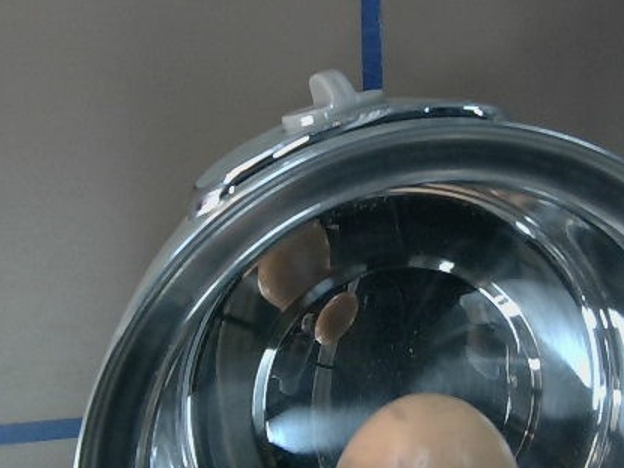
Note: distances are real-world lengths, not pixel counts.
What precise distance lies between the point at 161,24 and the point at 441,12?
5.00 inches

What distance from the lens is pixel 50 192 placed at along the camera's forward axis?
319 mm

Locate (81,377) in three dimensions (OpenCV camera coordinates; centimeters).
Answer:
(-10.6, 6.6, 32.9)

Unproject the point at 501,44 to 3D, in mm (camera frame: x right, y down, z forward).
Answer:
(90, -90, 327)

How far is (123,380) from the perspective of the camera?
197 millimetres

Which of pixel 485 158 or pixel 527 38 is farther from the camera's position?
pixel 527 38

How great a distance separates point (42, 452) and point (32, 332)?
5.7 cm

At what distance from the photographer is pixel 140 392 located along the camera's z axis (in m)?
0.200

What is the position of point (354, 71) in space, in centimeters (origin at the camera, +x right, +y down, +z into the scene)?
(2.0, -7.5, 32.3)

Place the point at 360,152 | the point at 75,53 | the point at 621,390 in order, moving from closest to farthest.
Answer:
the point at 360,152 → the point at 621,390 → the point at 75,53

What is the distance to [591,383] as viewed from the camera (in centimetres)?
26.7

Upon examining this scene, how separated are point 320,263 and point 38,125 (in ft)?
0.480

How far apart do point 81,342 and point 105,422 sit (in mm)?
138

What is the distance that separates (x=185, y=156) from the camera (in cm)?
32.2

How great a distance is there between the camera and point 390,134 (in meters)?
0.196

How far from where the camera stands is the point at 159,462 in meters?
0.228

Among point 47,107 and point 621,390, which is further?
point 47,107

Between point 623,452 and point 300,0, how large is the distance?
0.772 feet

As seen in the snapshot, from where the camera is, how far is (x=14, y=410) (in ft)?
1.075

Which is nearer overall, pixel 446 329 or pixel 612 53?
pixel 446 329

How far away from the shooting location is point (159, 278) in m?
0.193

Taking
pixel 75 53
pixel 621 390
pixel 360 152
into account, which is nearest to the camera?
pixel 360 152
